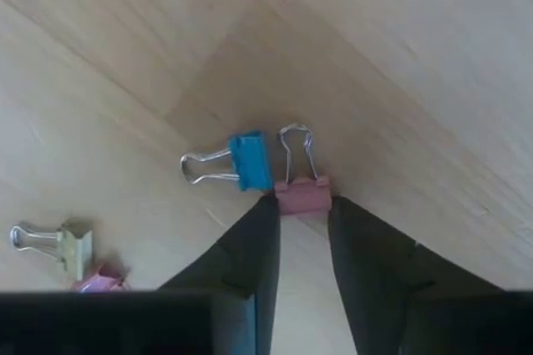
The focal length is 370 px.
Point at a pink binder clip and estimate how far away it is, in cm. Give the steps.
Position in the image: (302, 193)
Edges: (296, 124), (304, 213)
Size in the image = sqrt((304 - 296)^2 + (213 - 124)^2) = 89 px
Physical size ≈ 2.3 cm
Distance = focal length * physical size / size in the image = 370 * 2.3 / 89 = 9.6 cm
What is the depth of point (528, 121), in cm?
8.9
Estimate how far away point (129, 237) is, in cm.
10.1
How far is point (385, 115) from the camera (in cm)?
9.0
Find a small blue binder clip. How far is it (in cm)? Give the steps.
Position in the image: (246, 148)
Edges: (183, 174), (267, 159)
Size in the image = sqrt((267 - 183)^2 + (174 - 159)^2) = 85 px
Physical size ≈ 2.2 cm
Distance = focal length * physical size / size in the image = 370 * 2.2 / 85 = 9.6 cm
